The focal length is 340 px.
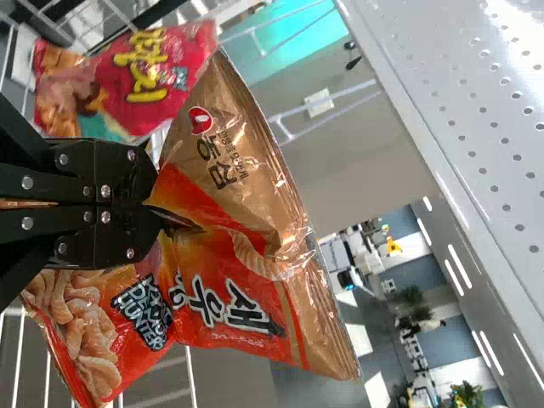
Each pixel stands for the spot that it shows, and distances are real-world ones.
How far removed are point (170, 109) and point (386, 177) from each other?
1410 mm

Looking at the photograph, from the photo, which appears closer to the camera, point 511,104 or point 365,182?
point 511,104

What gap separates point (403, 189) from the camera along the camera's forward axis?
1.771 meters

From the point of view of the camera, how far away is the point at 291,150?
60.33 inches

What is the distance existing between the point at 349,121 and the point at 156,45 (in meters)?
1.194

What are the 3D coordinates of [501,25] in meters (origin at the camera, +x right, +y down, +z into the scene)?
(0.194, -0.153, 0.286)

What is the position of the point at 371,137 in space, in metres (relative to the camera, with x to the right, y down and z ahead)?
(0.398, -0.269, 1.388)

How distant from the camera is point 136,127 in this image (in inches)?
14.22

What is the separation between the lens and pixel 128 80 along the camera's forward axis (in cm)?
34.3

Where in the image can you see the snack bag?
(246,288)

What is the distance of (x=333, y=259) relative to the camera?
4100 millimetres

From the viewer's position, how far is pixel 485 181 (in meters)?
0.246

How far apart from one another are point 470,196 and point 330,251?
3985 millimetres

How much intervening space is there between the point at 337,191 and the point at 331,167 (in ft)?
0.708

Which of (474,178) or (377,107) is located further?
(377,107)

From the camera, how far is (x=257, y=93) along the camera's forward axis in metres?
1.759

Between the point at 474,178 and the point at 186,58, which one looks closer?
the point at 474,178

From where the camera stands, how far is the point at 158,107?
342 mm
